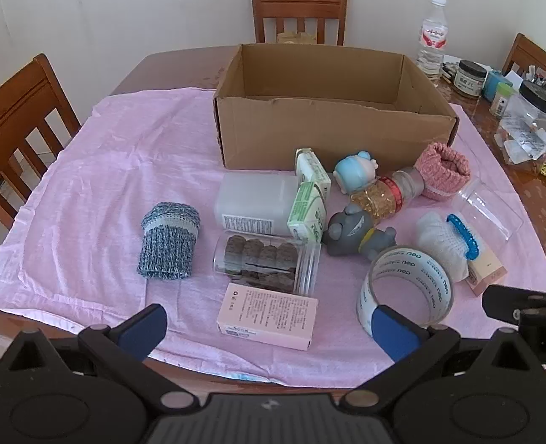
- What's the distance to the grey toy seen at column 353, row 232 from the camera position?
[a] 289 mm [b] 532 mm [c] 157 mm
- a
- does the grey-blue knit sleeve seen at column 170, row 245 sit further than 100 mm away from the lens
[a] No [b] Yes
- b
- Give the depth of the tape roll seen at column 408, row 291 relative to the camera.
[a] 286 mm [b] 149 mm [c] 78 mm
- a
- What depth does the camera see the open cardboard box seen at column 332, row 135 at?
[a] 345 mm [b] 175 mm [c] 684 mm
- a
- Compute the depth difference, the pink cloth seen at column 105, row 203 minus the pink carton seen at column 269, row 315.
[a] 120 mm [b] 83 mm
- a
